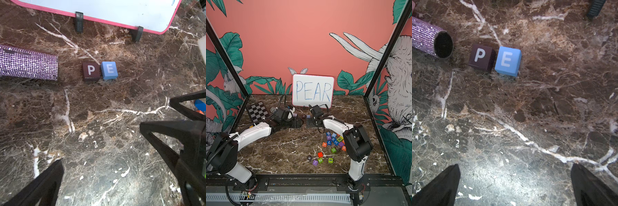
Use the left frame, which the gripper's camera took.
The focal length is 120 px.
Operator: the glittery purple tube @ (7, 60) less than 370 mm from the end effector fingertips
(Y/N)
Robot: Y
